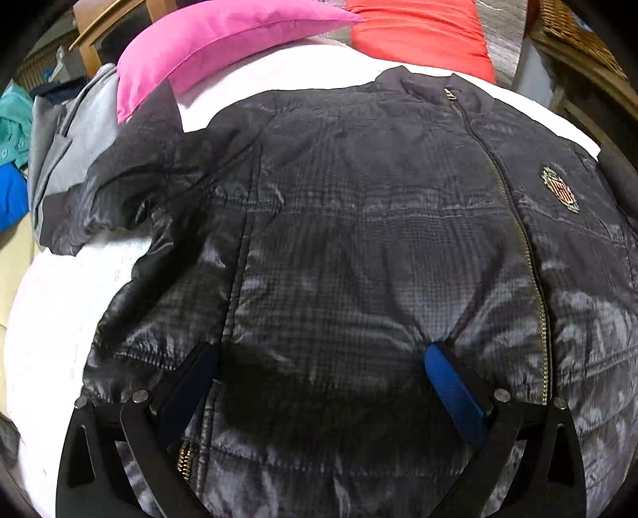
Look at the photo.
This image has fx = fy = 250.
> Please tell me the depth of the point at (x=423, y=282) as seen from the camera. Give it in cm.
11.2 cm
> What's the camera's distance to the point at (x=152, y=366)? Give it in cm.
9.8 cm
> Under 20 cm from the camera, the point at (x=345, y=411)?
yes
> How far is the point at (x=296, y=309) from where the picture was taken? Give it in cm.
11.3 cm
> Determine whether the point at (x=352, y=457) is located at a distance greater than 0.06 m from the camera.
yes
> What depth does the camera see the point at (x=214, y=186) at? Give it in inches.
5.8 in
